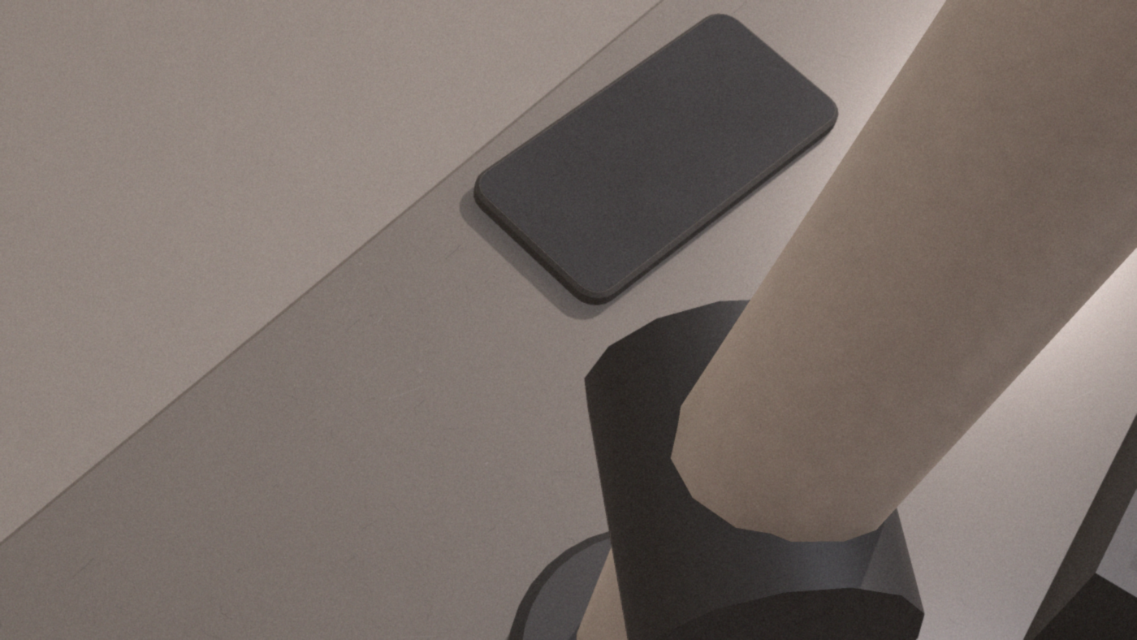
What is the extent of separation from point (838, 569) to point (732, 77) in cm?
34.6

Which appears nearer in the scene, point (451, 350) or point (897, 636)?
point (897, 636)

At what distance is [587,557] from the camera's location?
596 mm

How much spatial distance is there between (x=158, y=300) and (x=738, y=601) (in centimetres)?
120.5

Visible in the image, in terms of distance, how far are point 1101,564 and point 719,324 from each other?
18.0 centimetres

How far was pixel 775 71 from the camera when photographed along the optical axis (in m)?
0.75

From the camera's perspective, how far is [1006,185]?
1.095 ft

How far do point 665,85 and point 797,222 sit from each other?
77mm

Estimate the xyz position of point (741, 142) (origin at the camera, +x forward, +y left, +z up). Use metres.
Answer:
(0.732, -0.068, 0.070)

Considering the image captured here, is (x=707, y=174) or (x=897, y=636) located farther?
(x=707, y=174)

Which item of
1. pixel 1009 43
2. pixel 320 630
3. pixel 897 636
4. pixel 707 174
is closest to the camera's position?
pixel 1009 43

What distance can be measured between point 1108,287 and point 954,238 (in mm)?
408

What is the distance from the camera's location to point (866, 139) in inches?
14.56

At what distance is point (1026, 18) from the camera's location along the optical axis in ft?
1.03

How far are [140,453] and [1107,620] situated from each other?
1.060 ft

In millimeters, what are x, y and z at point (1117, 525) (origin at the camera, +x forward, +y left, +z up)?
(587, -174, -65)

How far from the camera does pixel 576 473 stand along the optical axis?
0.65 meters

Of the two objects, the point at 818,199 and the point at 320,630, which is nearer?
the point at 818,199

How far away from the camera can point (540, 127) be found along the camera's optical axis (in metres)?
0.73

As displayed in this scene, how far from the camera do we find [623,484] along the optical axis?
47.3 cm

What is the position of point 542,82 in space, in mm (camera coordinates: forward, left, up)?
(1766, 25, 226)

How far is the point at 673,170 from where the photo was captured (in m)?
0.72

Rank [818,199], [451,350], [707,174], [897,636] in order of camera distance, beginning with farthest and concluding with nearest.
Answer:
[707,174]
[451,350]
[897,636]
[818,199]
